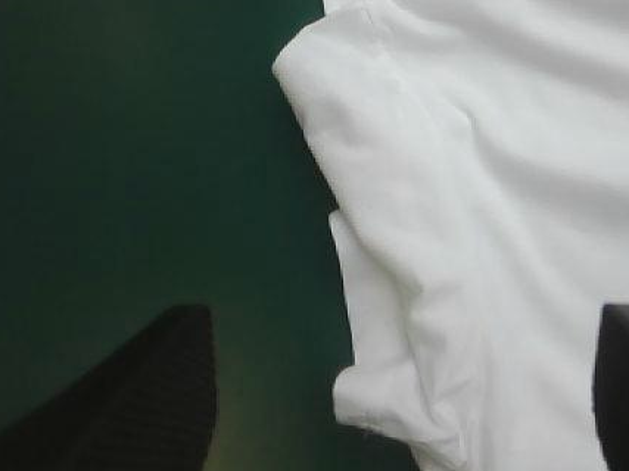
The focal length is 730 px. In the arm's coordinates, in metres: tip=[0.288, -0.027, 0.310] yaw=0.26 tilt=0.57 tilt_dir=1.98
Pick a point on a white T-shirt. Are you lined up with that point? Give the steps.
White T-shirt: at (547, 140)
Spot straight below the gripper: (451, 324)
Error right in the picture ≈ 0.049 m
Error up in the picture ≈ 0.086 m
Picture right, in the arm's axes = (cos(yaw), sin(yaw)) = (cos(0.26), sin(0.26)) = (0.966, 0.257)
Picture up, in the arm's axes = (-sin(yaw), cos(yaw)) = (-0.257, 0.966)
Move = error right × picture right + error up × picture up = 0.049 × (0.966, 0.257) + 0.086 × (-0.257, 0.966) = (0.025, 0.096) m
New position = tip + move = (0.288, -0.027) + (0.025, 0.096) = (0.313, 0.069) m
Distance to move = √(0.025² + 0.096²) = 0.099 m
Lined up (within 0.02 m)? 0.099 ≥ 0.02, so no
